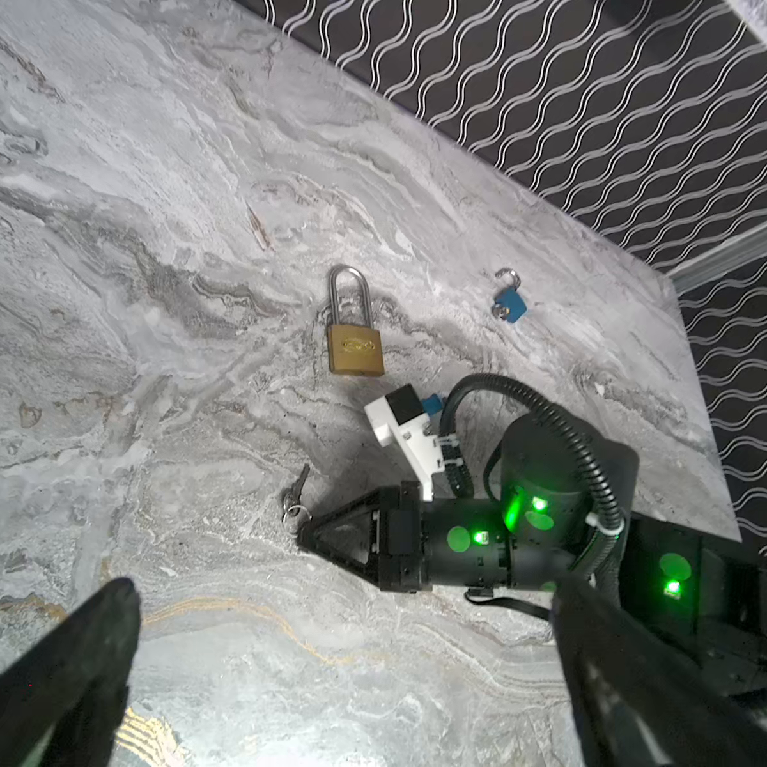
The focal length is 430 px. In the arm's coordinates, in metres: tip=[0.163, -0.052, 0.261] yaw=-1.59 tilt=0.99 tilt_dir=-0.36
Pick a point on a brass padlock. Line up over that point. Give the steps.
Brass padlock: at (356, 358)
Where the gripper would land: (177, 585)
Offset right in the picture: about 0.135 m
Offset up in the picture: about 0.186 m
Picture right, in the arm's axes = (cos(yaw), sin(yaw)) = (cos(-1.59), sin(-1.59)) = (-0.019, -1.000)
Picture up, in the arm's axes = (-sin(yaw), cos(yaw)) = (1.000, -0.019)
Move = offset right * picture right + offset up * picture up = 0.135 * (-0.019, -1.000) + 0.186 * (1.000, -0.019) = (0.183, -0.139) m
Target = tip + move = (0.163, -0.052) + (0.183, -0.139) = (0.346, -0.191) m
Distance to move = sqrt(0.183^2 + (-0.139)^2) = 0.230 m
Lined up already (within 0.02 m)? 0.230 >= 0.02, so no
